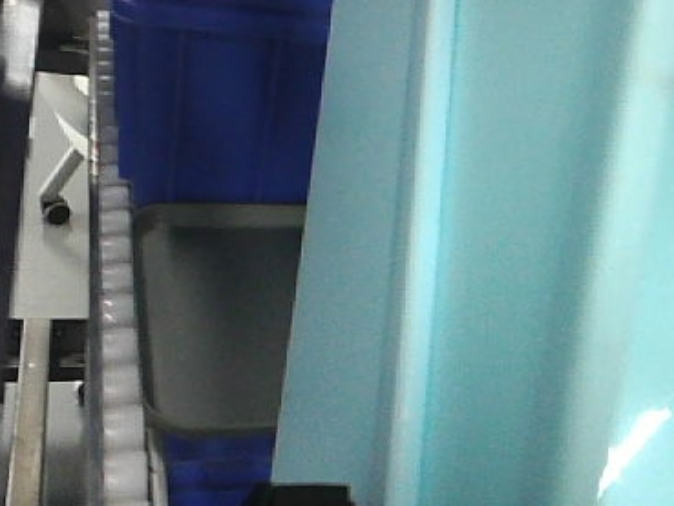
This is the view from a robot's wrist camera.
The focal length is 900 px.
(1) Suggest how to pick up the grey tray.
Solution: Grip it by its raised rim.
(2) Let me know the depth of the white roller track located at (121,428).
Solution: 20.8 in
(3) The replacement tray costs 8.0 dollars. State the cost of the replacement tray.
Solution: The replacement tray costs 8.0 dollars.
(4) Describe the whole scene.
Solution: A large, shiny light-blue surface with vertical folds or ridges fills the right side of the view. To its left, a grey tray with rounded corners sits among dark blue plastic, beside a row of whitish rollers. Farther left, a pale floor is visible with a small black caster wheel on a light-coloured leg.
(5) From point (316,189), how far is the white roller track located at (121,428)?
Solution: 13.4 in
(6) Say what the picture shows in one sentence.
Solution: The picture shows a close view of a glossy light-blue surface partly covering a grey tray and dark blue plastic next to a line of pale rollers.
